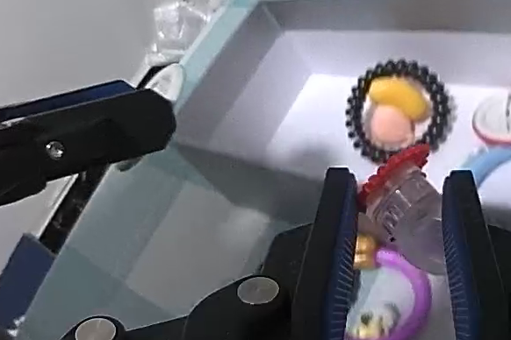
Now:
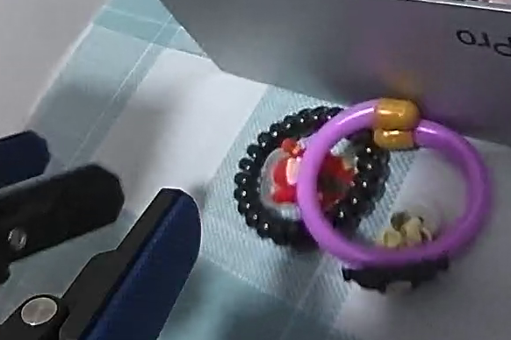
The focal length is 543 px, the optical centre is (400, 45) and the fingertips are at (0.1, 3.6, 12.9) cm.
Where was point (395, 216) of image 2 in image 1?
[363, 315]
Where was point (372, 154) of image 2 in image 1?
[349, 274]
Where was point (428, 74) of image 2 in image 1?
[384, 213]
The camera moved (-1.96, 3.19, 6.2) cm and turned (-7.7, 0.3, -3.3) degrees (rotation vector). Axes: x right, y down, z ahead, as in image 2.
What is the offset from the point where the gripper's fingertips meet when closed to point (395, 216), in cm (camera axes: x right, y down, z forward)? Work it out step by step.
In image 1: (363, 315)
Lens distortion: too large to triangulate
Depth by eye ≈ 14.7 cm
Right of the camera ≈ -0.1 cm
Down from the camera ≈ 4.8 cm
Offset = (right, down, depth) − fingertips = (-0.1, 4.8, 14.7) − (0.1, 3.6, 12.9) = (-0.2, 1.2, 1.8) cm
Between the fingers? maybe
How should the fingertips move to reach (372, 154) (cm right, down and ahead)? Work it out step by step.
In image 1: (349, 274)
Lens distortion: too large to triangulate
Depth by eye ≈ 16.4 cm
Right of the camera = (x − centre x) × depth / focal length = (372 − 400) × 16.4 / 543 = -0.8 cm
Down from the camera = (y − centre y) × depth / focal length = (154 − 45) × 16.4 / 543 = 3.3 cm
Offset = (right, down, depth) − fingertips = (-0.8, 3.3, 16.4) − (0.1, 3.6, 12.9) = (-0.9, -0.3, 3.5) cm
Between the fingers? no
